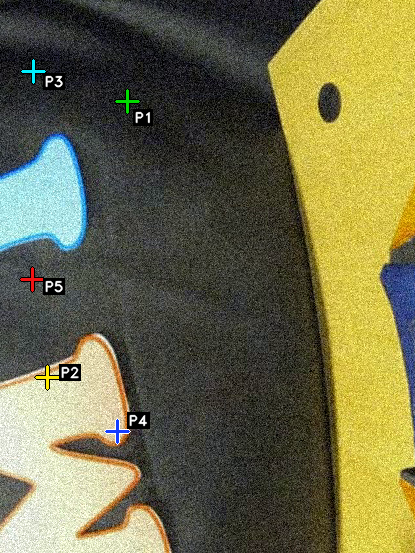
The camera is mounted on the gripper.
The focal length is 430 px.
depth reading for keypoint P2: 52.2 centimeters
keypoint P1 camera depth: 57.7 centimeters
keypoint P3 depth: 55.2 centimeters
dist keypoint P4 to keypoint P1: 47.5 centimeters
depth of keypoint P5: 53.1 centimeters
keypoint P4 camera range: 52.7 centimeters
